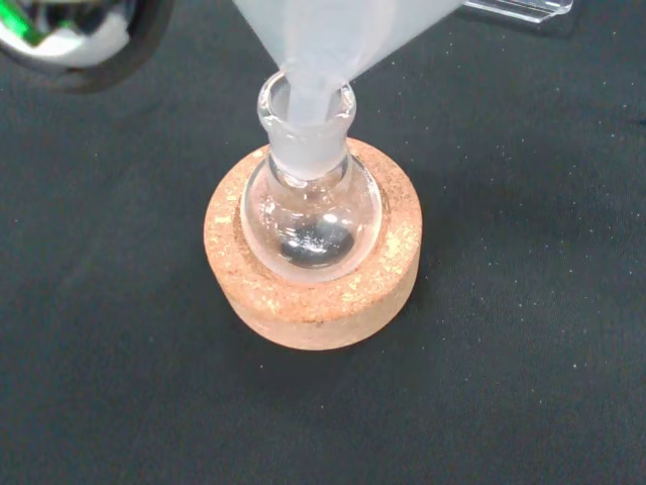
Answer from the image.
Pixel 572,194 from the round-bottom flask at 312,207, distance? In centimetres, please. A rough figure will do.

12

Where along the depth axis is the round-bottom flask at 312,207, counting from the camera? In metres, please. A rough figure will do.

0.20

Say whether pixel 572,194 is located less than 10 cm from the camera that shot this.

No

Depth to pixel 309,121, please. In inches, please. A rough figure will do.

6

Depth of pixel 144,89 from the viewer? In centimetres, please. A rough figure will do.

29

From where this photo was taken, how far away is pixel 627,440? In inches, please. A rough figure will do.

8

